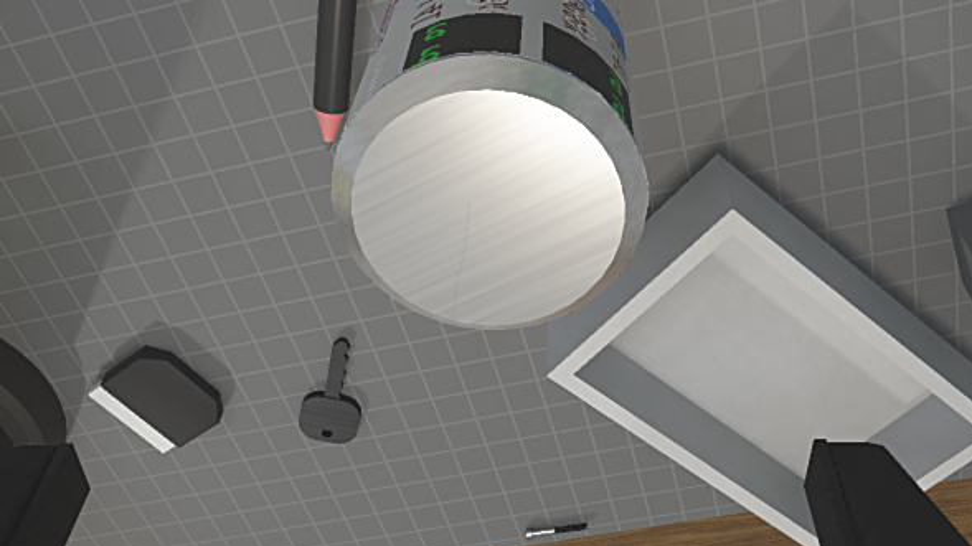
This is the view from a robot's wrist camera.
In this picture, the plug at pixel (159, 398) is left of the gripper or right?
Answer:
left
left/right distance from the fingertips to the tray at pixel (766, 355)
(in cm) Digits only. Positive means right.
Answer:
8.8
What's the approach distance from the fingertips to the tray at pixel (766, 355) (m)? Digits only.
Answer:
0.196
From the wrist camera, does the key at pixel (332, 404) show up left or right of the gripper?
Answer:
left
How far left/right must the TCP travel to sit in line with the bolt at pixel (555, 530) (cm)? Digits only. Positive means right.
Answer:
1.8
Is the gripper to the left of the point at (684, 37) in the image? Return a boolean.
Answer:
True
